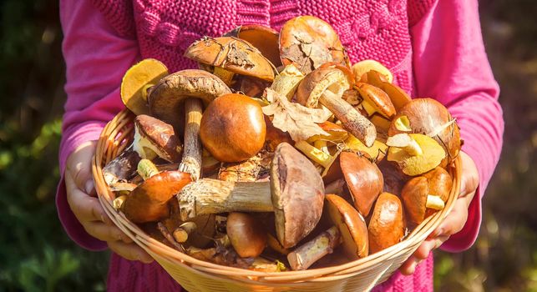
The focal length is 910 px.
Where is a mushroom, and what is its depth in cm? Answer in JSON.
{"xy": [265, 196], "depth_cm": 86.7}
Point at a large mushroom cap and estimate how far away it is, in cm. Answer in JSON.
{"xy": [295, 194], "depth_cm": 81.1}
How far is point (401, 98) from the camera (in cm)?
97.5
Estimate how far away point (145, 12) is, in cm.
104.9
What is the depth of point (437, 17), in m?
1.124
